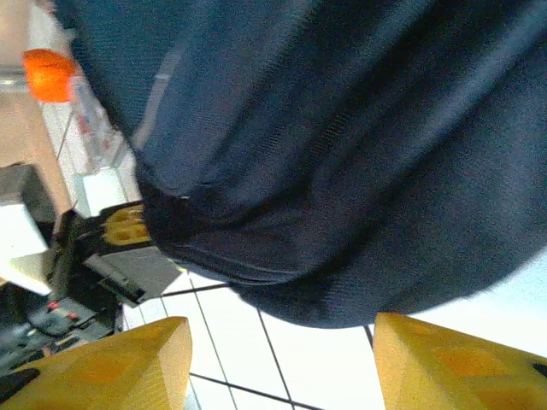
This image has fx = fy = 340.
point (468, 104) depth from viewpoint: 8.6cm.
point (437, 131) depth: 9.0cm.
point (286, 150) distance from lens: 12.5cm.
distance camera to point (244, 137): 13.9cm.
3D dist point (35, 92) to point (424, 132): 51.2cm.
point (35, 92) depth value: 43.8cm.
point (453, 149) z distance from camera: 9.1cm.
